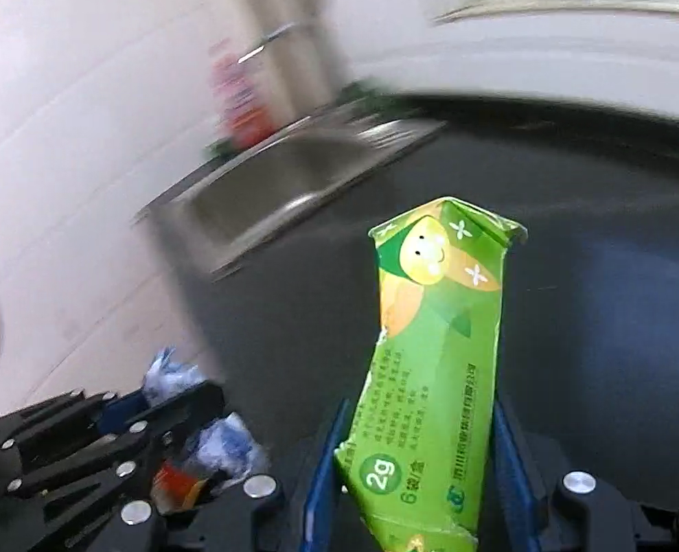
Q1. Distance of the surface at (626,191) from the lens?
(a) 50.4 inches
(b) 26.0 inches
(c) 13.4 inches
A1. c

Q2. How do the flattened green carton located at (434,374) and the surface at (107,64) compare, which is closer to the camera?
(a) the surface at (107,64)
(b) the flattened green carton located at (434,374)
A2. b

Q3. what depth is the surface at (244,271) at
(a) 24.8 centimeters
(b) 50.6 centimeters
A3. b

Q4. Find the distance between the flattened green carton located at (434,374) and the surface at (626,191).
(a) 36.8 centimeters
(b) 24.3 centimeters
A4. a

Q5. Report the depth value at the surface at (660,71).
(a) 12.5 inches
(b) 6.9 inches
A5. a

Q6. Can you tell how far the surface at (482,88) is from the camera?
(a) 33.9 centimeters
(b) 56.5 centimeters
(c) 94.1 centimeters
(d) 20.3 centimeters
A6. b

